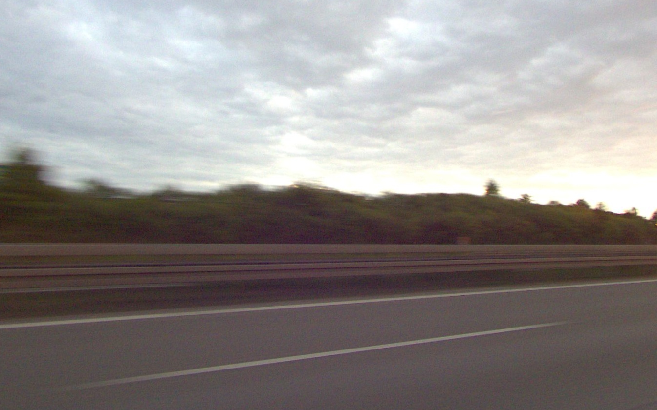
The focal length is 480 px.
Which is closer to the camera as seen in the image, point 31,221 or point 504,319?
point 504,319

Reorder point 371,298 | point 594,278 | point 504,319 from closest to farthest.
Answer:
point 504,319, point 371,298, point 594,278

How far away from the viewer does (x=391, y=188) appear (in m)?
60.6

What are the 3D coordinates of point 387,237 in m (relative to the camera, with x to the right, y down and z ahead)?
(5.92, 3.20, 48.24)

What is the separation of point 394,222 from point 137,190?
2457cm

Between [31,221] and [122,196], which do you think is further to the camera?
[122,196]

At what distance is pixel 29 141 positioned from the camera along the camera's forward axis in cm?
3201

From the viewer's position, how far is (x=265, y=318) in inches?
323

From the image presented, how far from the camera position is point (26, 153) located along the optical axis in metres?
30.4

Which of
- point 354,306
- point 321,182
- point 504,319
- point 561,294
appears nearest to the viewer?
point 504,319

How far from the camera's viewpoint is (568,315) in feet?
30.2

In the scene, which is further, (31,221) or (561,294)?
(31,221)

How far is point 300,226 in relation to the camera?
1641 inches

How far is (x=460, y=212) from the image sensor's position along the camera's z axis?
185 feet

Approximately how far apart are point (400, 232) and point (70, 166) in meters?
33.2

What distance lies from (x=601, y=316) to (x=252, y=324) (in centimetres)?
656

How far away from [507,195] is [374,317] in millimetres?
65478

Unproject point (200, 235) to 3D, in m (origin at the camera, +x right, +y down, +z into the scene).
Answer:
(-11.02, 2.56, 41.13)

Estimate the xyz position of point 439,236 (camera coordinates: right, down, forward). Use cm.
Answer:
(1176, 327, 5097)

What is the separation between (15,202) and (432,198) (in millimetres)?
43855

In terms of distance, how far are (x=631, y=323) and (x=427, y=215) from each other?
45816 millimetres

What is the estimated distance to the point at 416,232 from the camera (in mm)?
48971

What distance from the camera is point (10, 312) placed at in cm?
810
